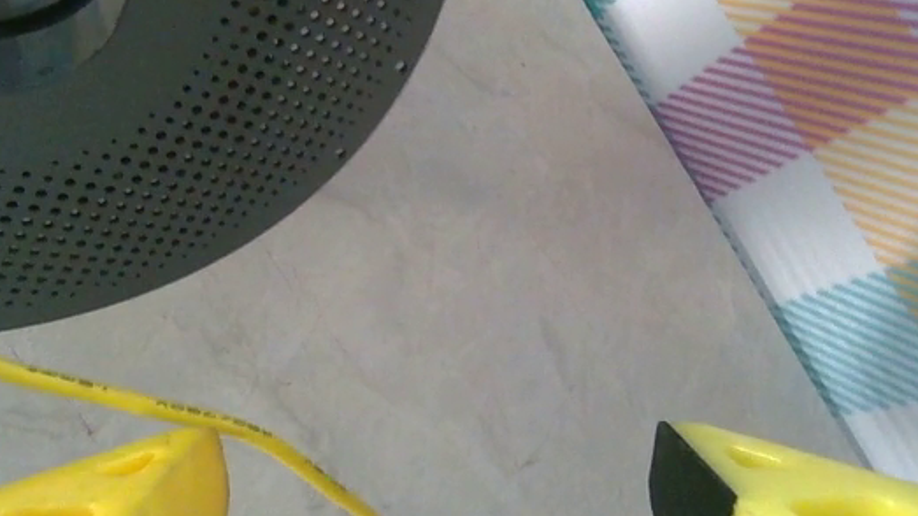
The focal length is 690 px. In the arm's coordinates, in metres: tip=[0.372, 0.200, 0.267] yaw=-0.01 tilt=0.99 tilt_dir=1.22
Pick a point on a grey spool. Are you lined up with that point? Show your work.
Grey spool: pixel (57, 186)
Spot straight below the gripper: (171, 513)
Gap right in the picture: about -0.059 m
Gap up in the picture: about 0.061 m
Picture right, in the arm's axes = (cos(yaw), sin(yaw)) = (cos(-0.01), sin(-0.01)) = (1.000, -0.010)
Picture up, in the arm's axes = (-sin(yaw), cos(yaw)) = (0.010, 1.000)
Move = gap right * picture right + gap up * picture up = -0.059 * (1.000, -0.010) + 0.061 * (0.010, 1.000) = (-0.058, 0.062) m
Goal = tip + move = (0.372, 0.200) + (-0.058, 0.062) = (0.314, 0.262) m
Length of the move = sqrt((-0.058)^2 + 0.062^2) = 0.085 m
Lined up (within 0.02 m)? 0.085 >= 0.02, so no
